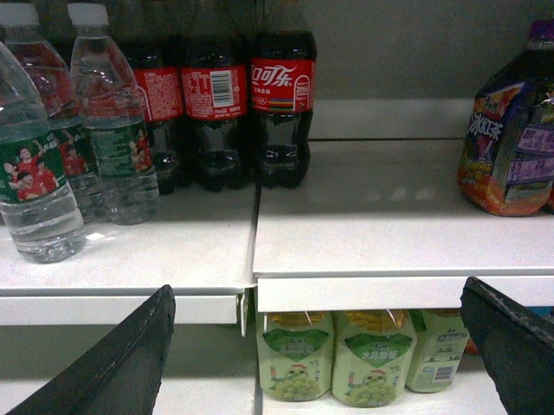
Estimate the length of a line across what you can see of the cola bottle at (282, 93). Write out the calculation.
Real size ≈ 7.4 cm
Edges: (251, 91), (311, 95)
Size in pixels = sqrt((311 - 251)^2 + (95 - 91)^2) = 60 px
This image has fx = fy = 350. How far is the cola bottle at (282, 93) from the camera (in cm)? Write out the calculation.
Distance = focal length * real size / size in pixels = 350 * 7.4 / 60 = 43.2 cm
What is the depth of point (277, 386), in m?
0.457
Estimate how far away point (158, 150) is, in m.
0.441
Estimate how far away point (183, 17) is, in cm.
43.6
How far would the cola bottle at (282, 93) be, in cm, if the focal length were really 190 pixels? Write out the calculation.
Distance = focal length * real size / size in pixels = 190 * 7.4 / 60 = 23.4 cm
